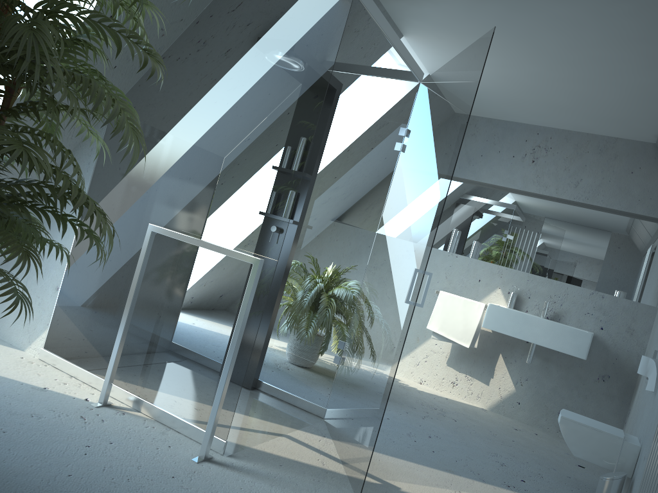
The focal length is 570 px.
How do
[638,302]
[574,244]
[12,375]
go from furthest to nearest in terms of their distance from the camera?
[574,244]
[638,302]
[12,375]

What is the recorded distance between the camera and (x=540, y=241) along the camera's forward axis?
4.99 m

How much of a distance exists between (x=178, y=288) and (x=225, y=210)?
16.9 inches

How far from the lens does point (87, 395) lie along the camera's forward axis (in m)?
2.67

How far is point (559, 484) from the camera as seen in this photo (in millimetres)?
3385

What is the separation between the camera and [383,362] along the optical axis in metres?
2.55

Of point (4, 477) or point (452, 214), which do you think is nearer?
point (4, 477)

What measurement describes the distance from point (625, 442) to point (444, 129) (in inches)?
82.1

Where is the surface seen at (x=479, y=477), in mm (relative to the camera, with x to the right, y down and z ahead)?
(817, 1257, 3102)

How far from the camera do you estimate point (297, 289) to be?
3520mm

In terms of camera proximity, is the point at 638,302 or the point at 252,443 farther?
the point at 638,302

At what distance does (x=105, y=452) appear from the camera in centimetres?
217

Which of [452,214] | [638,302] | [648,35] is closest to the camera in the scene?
[648,35]

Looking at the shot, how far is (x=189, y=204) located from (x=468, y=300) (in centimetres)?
294

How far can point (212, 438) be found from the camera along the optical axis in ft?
7.71

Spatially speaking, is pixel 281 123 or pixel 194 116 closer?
pixel 281 123

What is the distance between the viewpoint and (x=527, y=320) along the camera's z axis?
14.7ft

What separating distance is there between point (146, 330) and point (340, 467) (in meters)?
1.12

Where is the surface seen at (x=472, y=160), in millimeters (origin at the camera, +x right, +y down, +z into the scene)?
(1311, -789, 5202)

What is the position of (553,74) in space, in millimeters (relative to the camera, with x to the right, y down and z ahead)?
(1499, -1151, 3802)

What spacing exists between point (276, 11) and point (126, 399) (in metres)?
1.94

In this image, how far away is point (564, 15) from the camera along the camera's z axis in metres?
3.00

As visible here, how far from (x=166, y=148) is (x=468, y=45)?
6.98 feet
